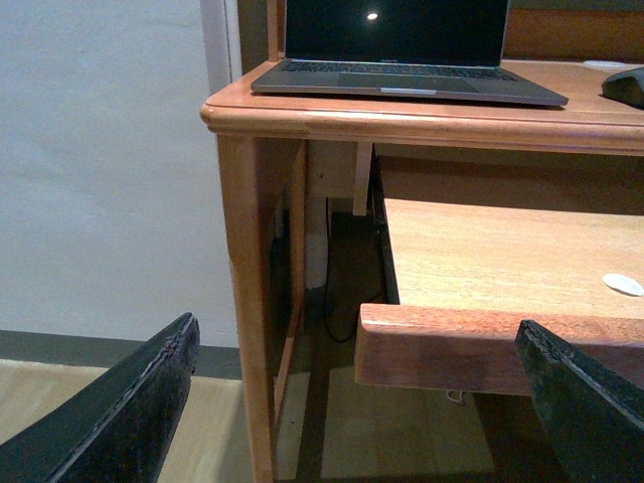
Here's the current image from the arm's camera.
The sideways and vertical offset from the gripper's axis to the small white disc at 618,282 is 8 in to the right and 4 in down.
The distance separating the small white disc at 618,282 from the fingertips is 11 in.
